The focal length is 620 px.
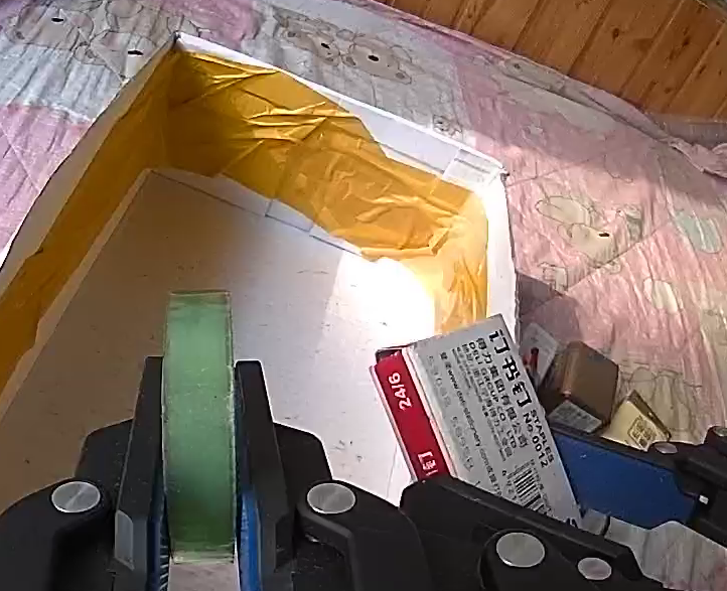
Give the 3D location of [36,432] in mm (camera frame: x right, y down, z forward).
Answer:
(-165, 77, 286)

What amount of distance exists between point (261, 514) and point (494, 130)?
0.620m

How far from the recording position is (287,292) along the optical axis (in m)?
0.409

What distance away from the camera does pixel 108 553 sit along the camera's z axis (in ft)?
0.240

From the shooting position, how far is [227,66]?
0.348 meters

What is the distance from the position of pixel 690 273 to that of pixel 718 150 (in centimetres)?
32.8

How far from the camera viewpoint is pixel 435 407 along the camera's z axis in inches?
5.47

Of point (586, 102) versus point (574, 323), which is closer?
point (574, 323)

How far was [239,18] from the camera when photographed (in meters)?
0.587

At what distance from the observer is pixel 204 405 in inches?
3.47

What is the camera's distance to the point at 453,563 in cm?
8.1

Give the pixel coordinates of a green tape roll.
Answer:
[198, 421]

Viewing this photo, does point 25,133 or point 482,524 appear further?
point 25,133

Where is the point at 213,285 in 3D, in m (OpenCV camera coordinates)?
(-0.095, -0.006, 0.388)

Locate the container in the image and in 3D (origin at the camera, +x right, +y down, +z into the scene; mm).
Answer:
(493, 230), at (77, -36, 356)

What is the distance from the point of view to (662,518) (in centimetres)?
14.1

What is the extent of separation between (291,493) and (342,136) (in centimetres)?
31.5

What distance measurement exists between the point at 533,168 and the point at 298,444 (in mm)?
585

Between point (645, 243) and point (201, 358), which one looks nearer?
point (201, 358)
